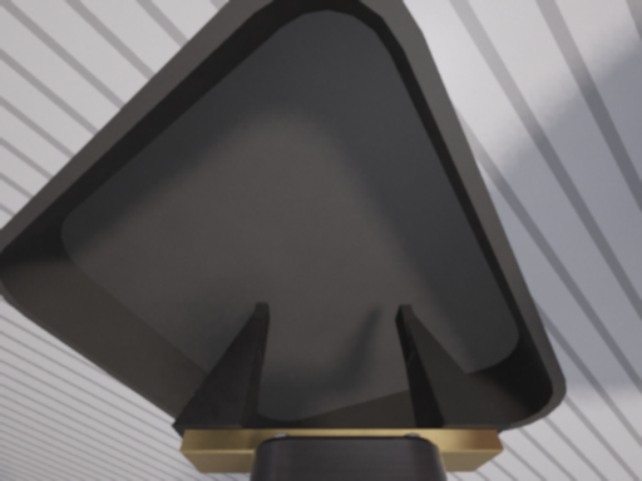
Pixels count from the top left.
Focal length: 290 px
Between the surface at column 621, row 412 and the tray seen at column 287, row 223, how far is it in m? Reply in plain English.
About 0.242 m apart.
Measure the surface at column 211, row 346 to the surface at column 330, row 302, straight line. Answer in m. Reply in plain English.
I'd say 0.086 m.
How far is the tray seen at column 287, row 223 from where the picture was taken in m? Reply in plain English.
Around 0.134 m.
the depth at the surface at column 519, row 197 in m? Reply in plain English.
It's 0.121 m away.
Give me the depth of the surface at column 203, row 362. Answer in m. Reply in plain English.
About 0.194 m from the camera.
Work out how far the surface at column 330, row 302 is from the camera's viewpoint. Answer in m. Reply in plain English.
It's 0.157 m away.
i need the depth for the surface at column 4, row 316
Answer in m. Reply in plain English.
Close to 0.193 m.
Does the surface at column 166, row 259 fall at a range of less than 0.3 m from the camera? (Y/N)
Y
